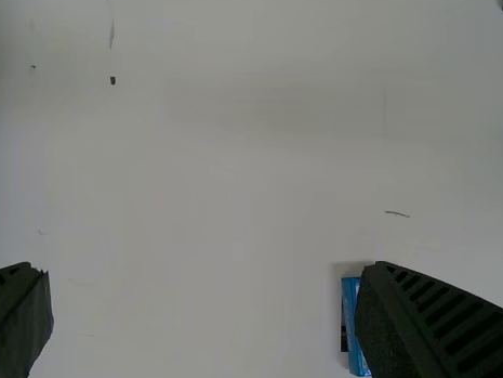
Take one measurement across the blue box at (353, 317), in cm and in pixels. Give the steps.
Actual span ≈ 7.7 cm
Edge pixels: (349, 279), (360, 376)
Apparent span = √((360 − 349)² + (376 − 279)²) = 98 px
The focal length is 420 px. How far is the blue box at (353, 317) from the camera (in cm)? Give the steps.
Depth = focal length × actual span / apparent span = 420 × 7.7 / 98 = 33.0 cm
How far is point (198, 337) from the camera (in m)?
0.327
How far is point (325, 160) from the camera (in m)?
0.358
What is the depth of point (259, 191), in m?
0.345
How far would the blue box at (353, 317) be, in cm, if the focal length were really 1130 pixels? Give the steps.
Depth = focal length × actual span / apparent span = 1130 × 7.7 / 98 = 88.8 cm
